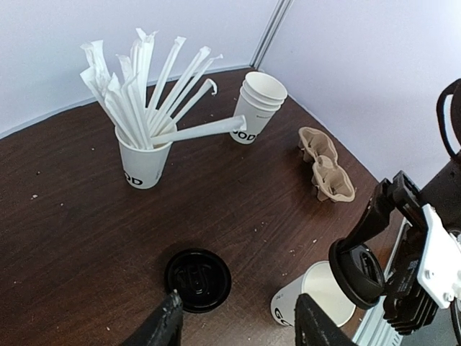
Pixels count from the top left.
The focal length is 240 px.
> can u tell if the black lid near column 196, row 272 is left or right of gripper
left
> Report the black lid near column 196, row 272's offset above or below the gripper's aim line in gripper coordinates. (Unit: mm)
down by 150 mm
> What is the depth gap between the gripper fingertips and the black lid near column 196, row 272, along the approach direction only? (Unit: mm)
164 mm
